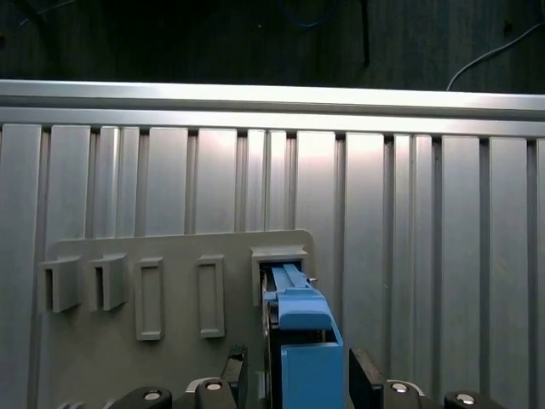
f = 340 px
The range from the camera to the disk near (302, 341) is 114 millimeters.
The camera depth at pixel (249, 98) is 268 millimeters.
Straight-line distance, pixel (249, 98) to the disk near (302, 341): 206 millimeters.
Measured from the camera, the closer of pixel (255, 25) and pixel (328, 190) is pixel (328, 190).
Relative to the camera, pixel (358, 249) sits at a depth of 267 millimeters.
In this image, the depth of pixel (163, 115) is roughly 267 millimeters.
The picture puts pixel (145, 192) at a depth of 267 millimeters.
The range from the camera to pixel (141, 141) is 271 millimeters.
